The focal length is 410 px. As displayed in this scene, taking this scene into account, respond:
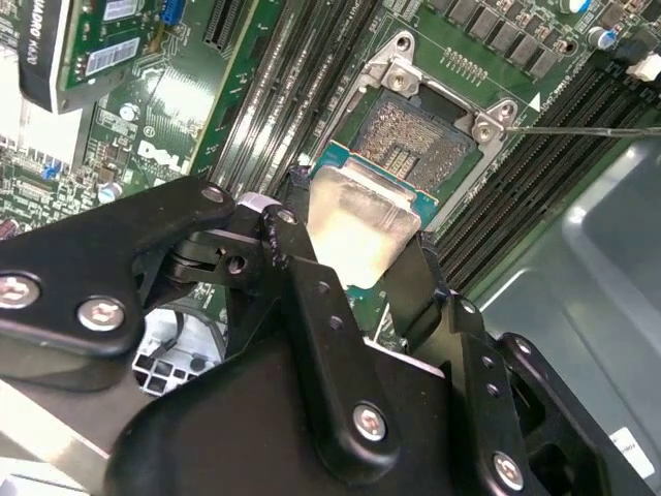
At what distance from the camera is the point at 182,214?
0.092m

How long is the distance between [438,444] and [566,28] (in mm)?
170

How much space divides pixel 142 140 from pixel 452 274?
0.176 meters

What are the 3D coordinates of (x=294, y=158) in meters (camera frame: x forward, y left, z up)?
(0.195, 0.016, 0.042)

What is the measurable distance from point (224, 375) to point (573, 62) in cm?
18.7

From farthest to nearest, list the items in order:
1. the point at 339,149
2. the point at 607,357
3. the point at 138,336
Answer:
the point at 607,357 → the point at 339,149 → the point at 138,336

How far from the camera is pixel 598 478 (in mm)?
79

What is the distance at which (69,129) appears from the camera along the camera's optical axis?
7.12 inches

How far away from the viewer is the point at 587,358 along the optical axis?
171 mm

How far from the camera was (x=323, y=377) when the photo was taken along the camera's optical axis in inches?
2.58

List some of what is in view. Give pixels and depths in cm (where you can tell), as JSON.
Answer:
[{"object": "thin metal rod", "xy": [578, 130]}, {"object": "cpu", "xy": [363, 221], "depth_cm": 14.5}]

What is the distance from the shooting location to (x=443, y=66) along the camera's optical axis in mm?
171

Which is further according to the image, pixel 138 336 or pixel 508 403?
pixel 508 403

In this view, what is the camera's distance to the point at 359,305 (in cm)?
25.1

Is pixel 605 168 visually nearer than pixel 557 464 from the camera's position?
No

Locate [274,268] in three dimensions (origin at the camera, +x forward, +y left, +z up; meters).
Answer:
(0.097, 0.013, -0.005)

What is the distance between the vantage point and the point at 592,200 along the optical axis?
0.203 meters

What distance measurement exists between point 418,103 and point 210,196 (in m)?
0.113
